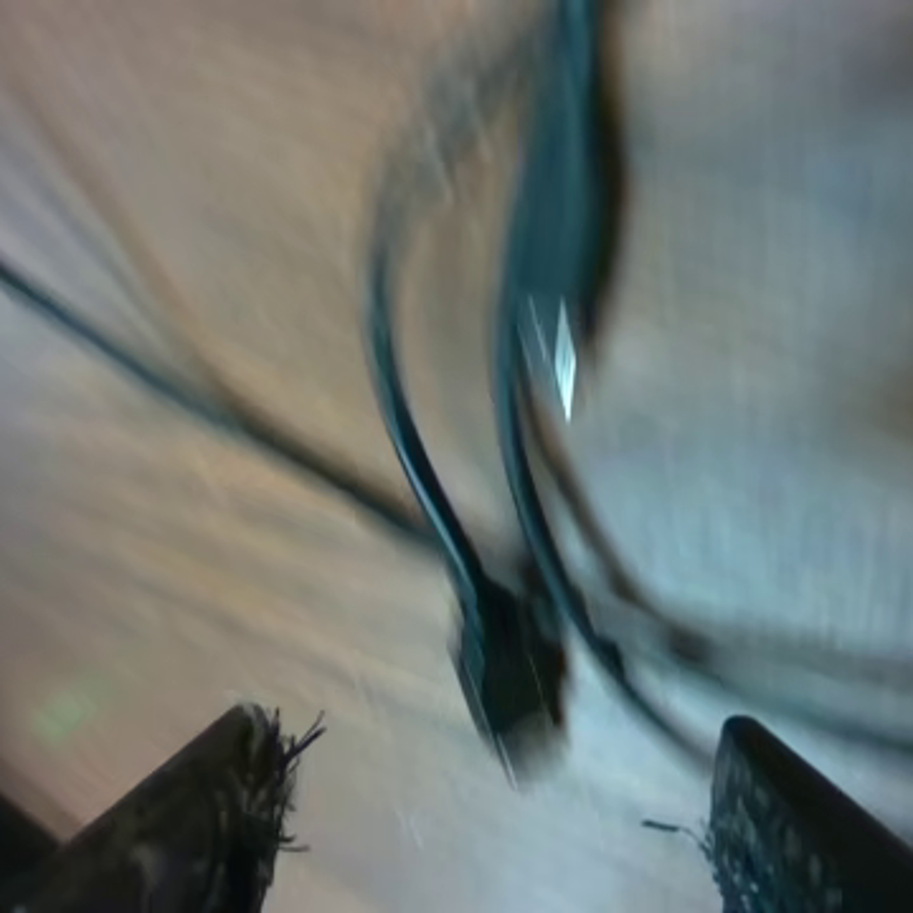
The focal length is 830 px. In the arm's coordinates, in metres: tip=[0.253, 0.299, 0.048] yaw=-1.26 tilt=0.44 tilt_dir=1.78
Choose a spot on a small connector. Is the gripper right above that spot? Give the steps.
Small connector: at (508, 655)
Going straight down, the gripper lands at: (652, 541)
Error right in the picture ≈ -0.027 m
Error up in the picture ≈ -0.033 m
Picture right, in the arm's axes = (cos(yaw), sin(yaw)) = (cos(-1.26), sin(-1.26)) = (0.306, -0.952)
Picture up, in the arm's axes = (-sin(yaw), cos(yaw)) = (0.952, 0.306)
Move = error right × picture right + error up × picture up = -0.027 × (0.306, -0.952) + (-0.033) × (0.952, 0.306) = (-0.040, 0.016) m
Goal = tip + move = (0.253, 0.299) + (-0.040, 0.016) = (0.213, 0.315) m
Distance to move = √((-0.040)² + 0.016²) = 0.043 m
Lined up (within 0.02 m)? 0.043 ≥ 0.02, so no
